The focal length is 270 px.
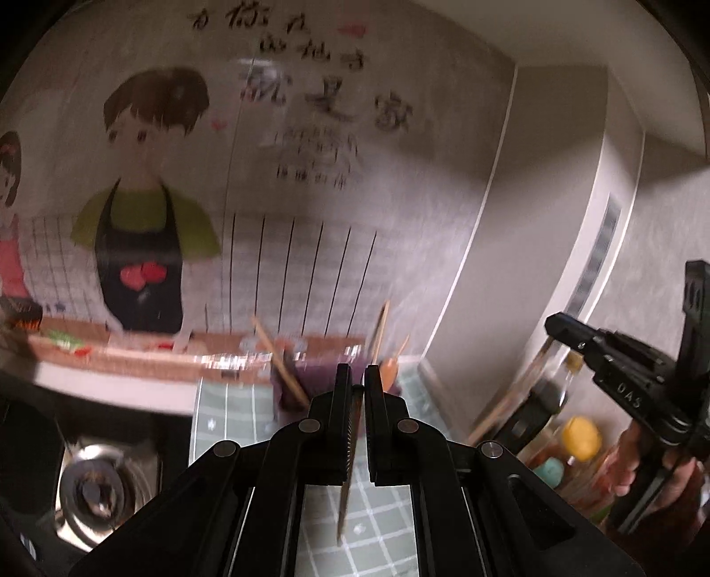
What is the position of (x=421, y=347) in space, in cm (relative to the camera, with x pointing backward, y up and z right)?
(-56.5, -10.2, 13.9)

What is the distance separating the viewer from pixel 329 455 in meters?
0.067

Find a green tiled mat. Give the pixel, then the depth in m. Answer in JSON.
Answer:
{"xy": [231, 422], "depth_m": 0.384}

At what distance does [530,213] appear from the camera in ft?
1.081

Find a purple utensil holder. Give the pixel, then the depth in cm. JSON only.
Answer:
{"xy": [322, 376], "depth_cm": 41.2}

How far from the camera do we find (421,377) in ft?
1.804

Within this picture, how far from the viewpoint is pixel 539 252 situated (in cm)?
31.8

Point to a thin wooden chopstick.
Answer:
(345, 497)

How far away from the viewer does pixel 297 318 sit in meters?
0.437

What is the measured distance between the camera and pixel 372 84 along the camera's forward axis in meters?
0.278

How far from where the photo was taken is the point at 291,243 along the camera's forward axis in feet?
1.210

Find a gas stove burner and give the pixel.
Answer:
[96,484]

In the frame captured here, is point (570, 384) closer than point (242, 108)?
No

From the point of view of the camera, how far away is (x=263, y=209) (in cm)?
33.3

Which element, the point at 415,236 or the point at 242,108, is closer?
the point at 242,108

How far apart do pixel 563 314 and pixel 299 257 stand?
1.095 ft

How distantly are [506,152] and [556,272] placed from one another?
221 mm

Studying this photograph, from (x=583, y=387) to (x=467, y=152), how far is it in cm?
49.1

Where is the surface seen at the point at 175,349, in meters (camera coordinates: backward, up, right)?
(-0.393, -0.085, -0.313)

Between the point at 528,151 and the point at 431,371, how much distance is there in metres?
0.458
